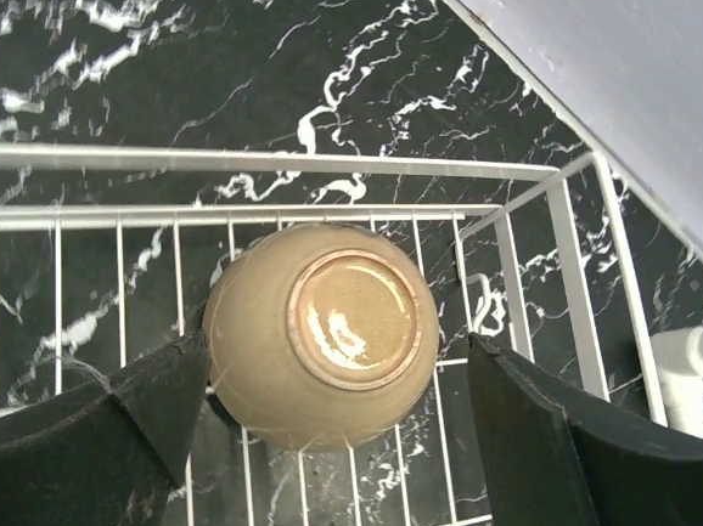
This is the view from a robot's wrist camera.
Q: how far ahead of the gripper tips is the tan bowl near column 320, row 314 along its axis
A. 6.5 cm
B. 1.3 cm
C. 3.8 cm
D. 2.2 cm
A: C
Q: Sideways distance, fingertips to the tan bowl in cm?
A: 0.7 cm to the left
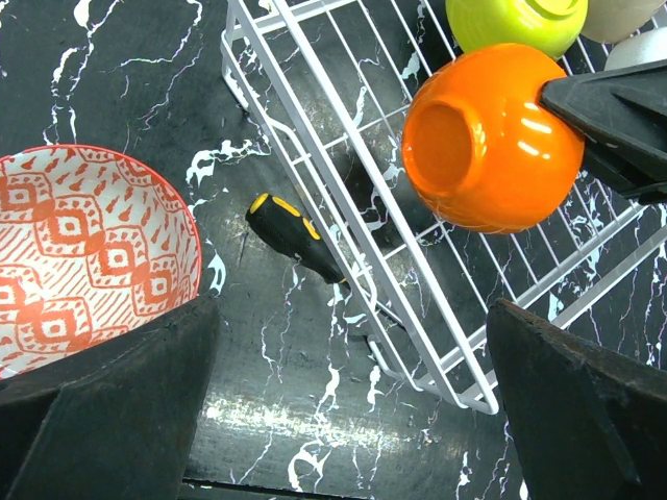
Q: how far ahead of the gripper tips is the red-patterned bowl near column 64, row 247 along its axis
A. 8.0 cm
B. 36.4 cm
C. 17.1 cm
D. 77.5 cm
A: A
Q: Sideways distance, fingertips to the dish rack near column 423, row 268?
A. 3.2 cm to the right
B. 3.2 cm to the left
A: A
